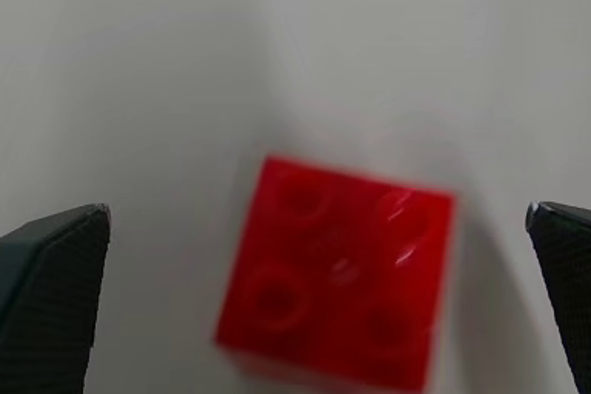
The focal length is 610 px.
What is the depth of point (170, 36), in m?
0.140
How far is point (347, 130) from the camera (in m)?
0.126
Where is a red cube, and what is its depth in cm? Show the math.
Pixel: (340, 276)
Opposite edges: (235, 259), (441, 303)
Span in pixels = √((441 − 235)² + (303 − 259)²) = 211 px
Real span ≈ 3.1 cm
Depth = focal length × real span / span in pixels = 610 × 3.1 / 211 = 9.0 cm
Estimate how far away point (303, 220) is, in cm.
9.3
